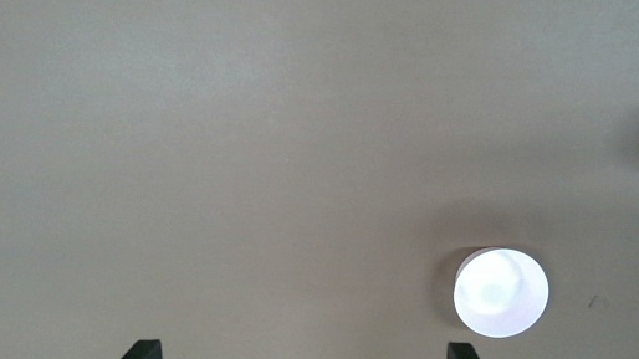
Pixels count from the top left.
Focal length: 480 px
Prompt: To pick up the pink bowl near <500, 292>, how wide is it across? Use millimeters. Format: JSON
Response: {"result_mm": 122}

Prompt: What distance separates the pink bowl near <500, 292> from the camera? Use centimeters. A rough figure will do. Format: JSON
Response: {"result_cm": 64}

